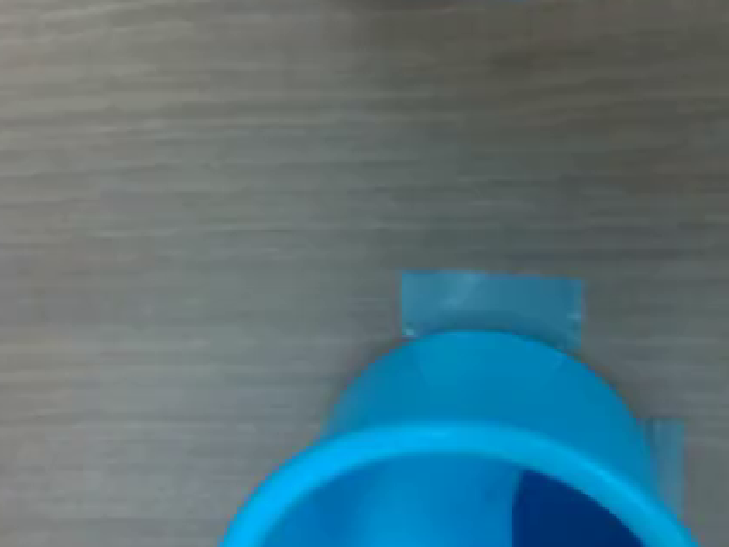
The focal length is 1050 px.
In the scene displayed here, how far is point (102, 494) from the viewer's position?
0.954ft

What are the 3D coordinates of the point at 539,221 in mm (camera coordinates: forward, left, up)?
(248, -41, 12)

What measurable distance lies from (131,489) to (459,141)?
5.18 inches

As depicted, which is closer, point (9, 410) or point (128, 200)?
point (128, 200)

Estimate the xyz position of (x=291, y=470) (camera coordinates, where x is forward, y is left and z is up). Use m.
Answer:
(0.195, 0.014, -0.037)

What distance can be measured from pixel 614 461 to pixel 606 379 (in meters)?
0.067

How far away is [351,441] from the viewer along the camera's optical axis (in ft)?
0.632

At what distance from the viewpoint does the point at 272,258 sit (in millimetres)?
262

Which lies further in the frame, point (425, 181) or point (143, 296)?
point (143, 296)

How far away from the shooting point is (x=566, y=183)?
24.4 centimetres

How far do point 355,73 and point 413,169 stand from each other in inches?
1.04

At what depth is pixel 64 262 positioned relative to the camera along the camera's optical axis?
273mm

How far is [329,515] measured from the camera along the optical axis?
26.1cm

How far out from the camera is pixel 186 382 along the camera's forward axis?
0.277m

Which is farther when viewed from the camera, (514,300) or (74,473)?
(74,473)

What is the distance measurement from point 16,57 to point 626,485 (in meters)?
0.175

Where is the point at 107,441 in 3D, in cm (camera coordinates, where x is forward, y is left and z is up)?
(28.6, 6.9, -4.5)

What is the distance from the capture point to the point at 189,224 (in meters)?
0.263

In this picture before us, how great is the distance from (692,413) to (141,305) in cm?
14.0

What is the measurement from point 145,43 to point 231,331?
0.243ft

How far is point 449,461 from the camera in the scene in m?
0.264
